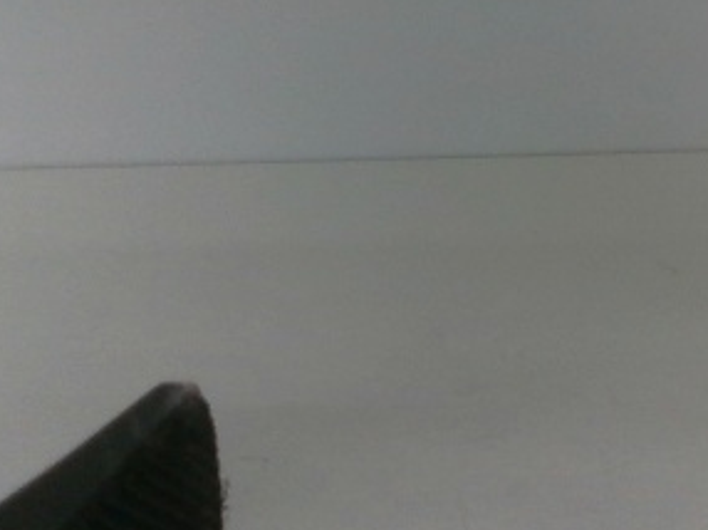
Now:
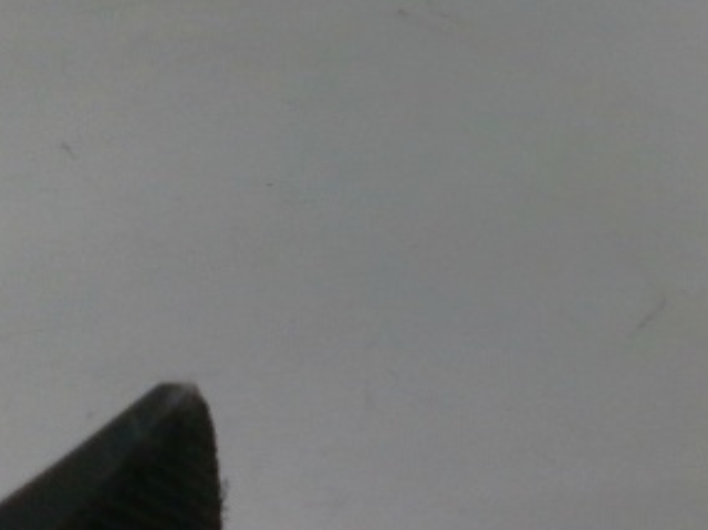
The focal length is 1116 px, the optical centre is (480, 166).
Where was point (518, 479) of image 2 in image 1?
out of view
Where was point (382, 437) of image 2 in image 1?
out of view
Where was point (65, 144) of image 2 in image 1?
out of view
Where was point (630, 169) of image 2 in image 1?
out of view
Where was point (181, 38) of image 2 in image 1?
[548, 494]
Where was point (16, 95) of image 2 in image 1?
out of view
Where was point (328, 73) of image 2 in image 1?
out of view
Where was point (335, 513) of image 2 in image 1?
out of view
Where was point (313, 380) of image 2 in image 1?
out of view
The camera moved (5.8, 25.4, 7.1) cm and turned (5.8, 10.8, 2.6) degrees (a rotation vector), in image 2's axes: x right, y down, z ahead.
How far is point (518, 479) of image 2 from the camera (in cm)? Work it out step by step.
Match in image 1: out of view, so can't triangulate
Depth: about 26.4 cm
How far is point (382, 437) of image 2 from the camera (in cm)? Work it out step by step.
Match in image 1: out of view, so can't triangulate
Depth: about 27.6 cm
